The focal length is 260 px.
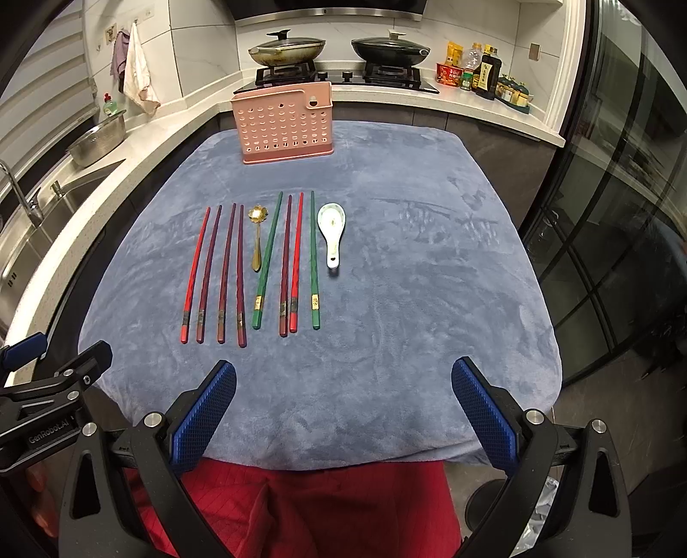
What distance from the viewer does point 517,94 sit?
0.758 metres

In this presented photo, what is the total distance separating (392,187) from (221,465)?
0.462 meters

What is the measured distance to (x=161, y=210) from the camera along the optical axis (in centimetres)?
40.4

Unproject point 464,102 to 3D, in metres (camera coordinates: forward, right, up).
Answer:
(0.696, 0.417, 0.654)

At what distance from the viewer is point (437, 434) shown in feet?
0.684

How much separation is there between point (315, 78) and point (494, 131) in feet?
2.384

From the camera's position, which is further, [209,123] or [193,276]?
[209,123]

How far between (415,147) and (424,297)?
0.402 metres

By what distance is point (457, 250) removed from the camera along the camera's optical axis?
0.339 meters

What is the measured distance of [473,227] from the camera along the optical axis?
369 millimetres

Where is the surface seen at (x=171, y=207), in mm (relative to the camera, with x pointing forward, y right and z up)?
(406, -328, 153)

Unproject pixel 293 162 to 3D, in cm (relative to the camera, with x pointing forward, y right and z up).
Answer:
(47.1, -10.2, 24.5)

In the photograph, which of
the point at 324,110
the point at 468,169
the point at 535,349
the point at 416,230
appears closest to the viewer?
the point at 535,349

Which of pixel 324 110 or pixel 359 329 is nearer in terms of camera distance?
pixel 359 329

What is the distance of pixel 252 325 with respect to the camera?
0.271m

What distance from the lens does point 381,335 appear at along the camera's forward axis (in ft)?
0.883

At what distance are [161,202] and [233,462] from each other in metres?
0.480

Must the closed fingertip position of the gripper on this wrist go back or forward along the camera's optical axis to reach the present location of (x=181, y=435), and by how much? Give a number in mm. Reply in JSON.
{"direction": "back", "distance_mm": 69}

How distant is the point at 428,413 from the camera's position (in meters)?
0.220

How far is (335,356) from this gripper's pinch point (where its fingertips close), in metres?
0.131

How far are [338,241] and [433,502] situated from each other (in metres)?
0.327

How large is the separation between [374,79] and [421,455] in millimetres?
1116

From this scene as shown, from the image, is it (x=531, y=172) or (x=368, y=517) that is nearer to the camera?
(x=368, y=517)

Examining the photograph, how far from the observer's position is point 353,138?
21.01 inches

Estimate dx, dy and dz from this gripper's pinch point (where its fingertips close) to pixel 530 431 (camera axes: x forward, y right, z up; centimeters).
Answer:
(-7.1, 5.5, -0.7)

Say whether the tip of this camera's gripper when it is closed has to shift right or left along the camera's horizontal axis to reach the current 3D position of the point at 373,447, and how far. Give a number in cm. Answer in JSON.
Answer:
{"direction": "right", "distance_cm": 2.4}

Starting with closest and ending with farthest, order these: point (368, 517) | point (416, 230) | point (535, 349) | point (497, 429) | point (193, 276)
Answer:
point (497, 429) < point (368, 517) < point (535, 349) < point (193, 276) < point (416, 230)
